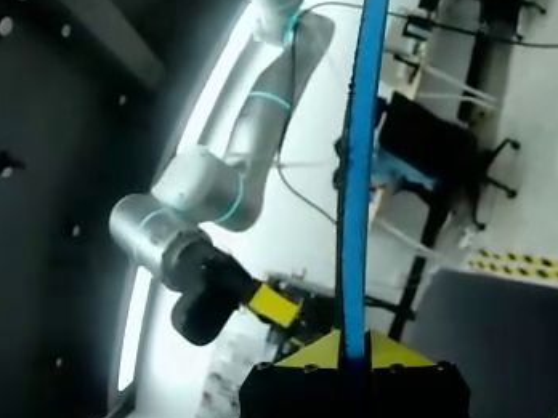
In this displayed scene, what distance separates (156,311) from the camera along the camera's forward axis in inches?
131.11

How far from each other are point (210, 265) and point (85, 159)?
299.5cm

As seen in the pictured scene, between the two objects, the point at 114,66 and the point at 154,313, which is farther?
the point at 154,313

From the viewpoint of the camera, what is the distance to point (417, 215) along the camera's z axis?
9.619 feet

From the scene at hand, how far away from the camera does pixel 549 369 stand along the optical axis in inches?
10.81

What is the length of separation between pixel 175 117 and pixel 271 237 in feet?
4.764

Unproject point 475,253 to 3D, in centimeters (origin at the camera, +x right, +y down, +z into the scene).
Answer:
(131.9, 31.7, 201.0)

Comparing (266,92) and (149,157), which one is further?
(149,157)

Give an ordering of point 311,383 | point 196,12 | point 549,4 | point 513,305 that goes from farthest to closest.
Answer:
point 196,12
point 549,4
point 513,305
point 311,383

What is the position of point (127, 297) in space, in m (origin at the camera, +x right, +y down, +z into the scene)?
(-1.385, 0.764, 2.749)

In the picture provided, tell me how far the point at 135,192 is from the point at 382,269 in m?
2.464

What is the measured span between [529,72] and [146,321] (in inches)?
166.11

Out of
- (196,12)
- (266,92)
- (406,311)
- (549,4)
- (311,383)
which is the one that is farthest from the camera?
(196,12)

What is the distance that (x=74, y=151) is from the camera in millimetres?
2570

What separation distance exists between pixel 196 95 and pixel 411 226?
2.282 metres

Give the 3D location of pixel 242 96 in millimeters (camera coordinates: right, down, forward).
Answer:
(-404, -1138, 3351)

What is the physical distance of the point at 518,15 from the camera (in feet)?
6.716

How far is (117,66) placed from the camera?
2333 millimetres

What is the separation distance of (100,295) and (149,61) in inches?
92.18

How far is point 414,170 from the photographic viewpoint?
2.055m

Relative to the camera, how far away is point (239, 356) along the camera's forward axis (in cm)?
289.1

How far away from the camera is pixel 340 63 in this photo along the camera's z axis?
3220 mm
